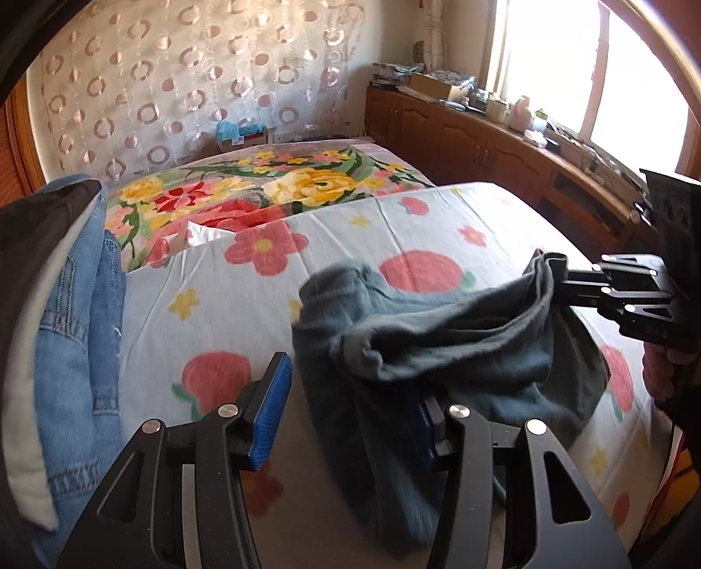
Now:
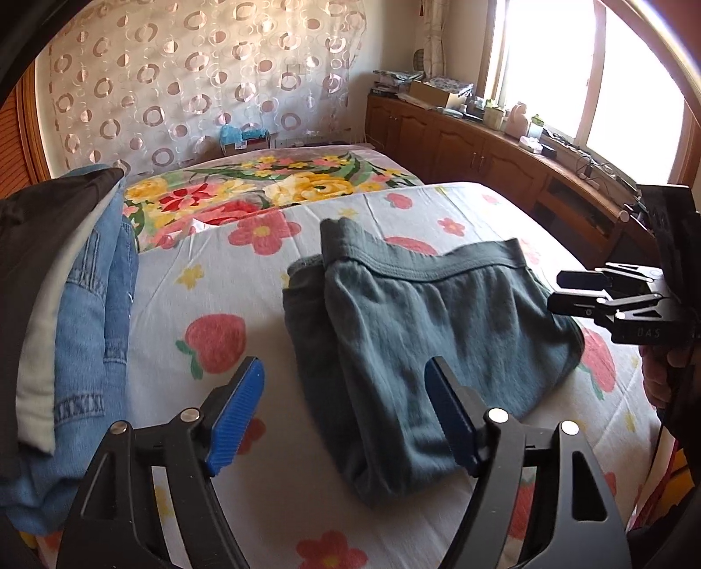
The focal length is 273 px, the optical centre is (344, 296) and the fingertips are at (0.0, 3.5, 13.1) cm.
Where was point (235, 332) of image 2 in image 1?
[239, 375]
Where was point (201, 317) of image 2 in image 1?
[199, 355]
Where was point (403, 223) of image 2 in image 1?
[422, 232]
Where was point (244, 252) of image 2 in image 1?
[244, 273]
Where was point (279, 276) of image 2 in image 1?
[286, 303]
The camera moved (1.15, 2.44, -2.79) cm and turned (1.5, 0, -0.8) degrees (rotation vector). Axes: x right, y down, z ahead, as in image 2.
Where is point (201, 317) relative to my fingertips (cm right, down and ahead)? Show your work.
Match in image 1: (199, 355)
Lens distortion: too large to triangulate
Estimated depth ≈ 17.7 cm
Right of the camera ≈ -10.2 cm
Down from the camera ≈ 1.5 cm
Offset = (right, down, depth) - fingertips = (-10.2, 1.5, 17.7) - (0.0, 3.5, 13.1) = (-10.2, -2.0, 4.6) cm
Would closing now pinch that exact spot? no
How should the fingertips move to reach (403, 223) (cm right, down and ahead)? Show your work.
Match in image 1: (422, 232)
Lens distortion: small
With the camera's turn undone = (422, 232) rotated by (-1.5, 0, 0.8) degrees = (422, 241)
Disparity in x = 422 - 403 = 19 px
Pixels from centre = 422 - 344 = 78 px
Depth = (focal length * move right - pixels from centre * move ahead) / disparity = (273 * 1.15 - 78 * (-2.79)) / 19 = (313.95 - (-217.62)) / 19 = 531.57 / 19 = 28.0 cm
Right of the camera ≈ 6.4 cm
Down from the camera ≈ -7.9 cm
Offset = (right, down, depth) - fingertips = (6.4, -7.9, 28.0) - (0.0, 3.5, 13.1) = (6.4, -11.4, 14.9) cm
Would closing now pinch that exact spot? no
